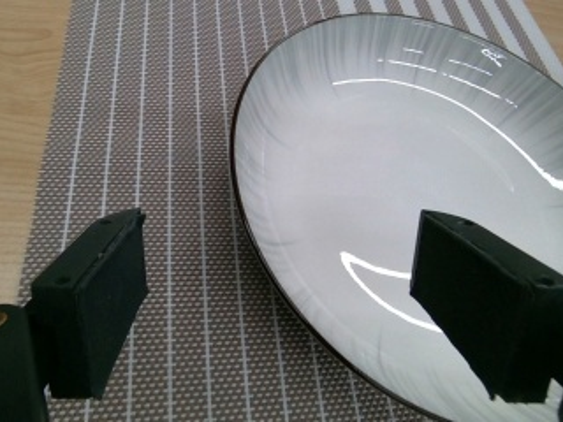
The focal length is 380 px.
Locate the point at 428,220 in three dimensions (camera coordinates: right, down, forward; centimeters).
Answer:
(3.3, 0.2, 9.1)

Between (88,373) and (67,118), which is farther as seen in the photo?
(67,118)

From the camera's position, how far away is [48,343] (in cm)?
6.1

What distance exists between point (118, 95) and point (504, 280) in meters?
0.161

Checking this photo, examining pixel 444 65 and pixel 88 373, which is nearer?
pixel 88 373

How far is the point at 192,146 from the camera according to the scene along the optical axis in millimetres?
164

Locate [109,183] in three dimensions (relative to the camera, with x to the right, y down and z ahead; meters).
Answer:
(-0.069, -0.011, 0.147)

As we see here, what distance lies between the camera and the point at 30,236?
0.426 feet

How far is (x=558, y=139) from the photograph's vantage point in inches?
7.70

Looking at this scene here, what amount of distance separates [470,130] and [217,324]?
161 millimetres

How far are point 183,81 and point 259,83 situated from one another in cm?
4.9

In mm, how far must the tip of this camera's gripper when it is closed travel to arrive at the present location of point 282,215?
36

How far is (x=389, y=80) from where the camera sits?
0.653 feet

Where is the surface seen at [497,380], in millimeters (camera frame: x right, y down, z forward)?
(39, 31, 72)

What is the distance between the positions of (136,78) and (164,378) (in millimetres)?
132

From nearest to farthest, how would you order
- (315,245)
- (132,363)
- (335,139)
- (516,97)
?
(132,363) → (315,245) → (335,139) → (516,97)

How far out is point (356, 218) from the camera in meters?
0.164

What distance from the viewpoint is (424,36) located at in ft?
0.645

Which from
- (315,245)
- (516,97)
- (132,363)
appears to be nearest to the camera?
(132,363)

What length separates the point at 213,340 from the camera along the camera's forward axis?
13.2 cm

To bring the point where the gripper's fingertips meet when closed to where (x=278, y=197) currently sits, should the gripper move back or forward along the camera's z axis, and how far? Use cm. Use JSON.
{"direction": "forward", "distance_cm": 3.9}

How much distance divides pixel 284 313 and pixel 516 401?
0.270 feet

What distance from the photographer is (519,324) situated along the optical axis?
0.067 m

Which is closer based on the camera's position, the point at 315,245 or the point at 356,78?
the point at 315,245

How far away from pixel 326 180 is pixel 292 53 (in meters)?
0.057

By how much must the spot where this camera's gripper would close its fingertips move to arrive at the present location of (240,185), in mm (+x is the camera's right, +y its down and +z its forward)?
(-13, -16, 11)

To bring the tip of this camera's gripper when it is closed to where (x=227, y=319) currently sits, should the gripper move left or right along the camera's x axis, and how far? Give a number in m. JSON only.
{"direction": "left", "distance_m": 0.018}
